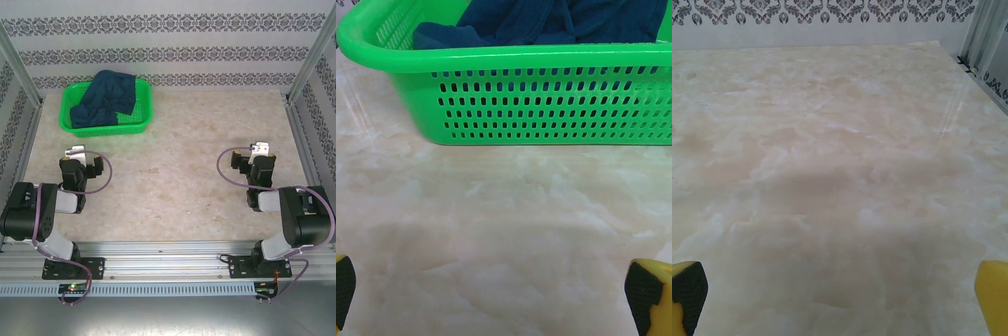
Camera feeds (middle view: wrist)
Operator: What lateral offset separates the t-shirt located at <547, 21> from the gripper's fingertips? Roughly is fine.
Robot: Right by 0.06 m
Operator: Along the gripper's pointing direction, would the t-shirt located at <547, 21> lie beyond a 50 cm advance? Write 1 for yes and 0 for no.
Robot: 0
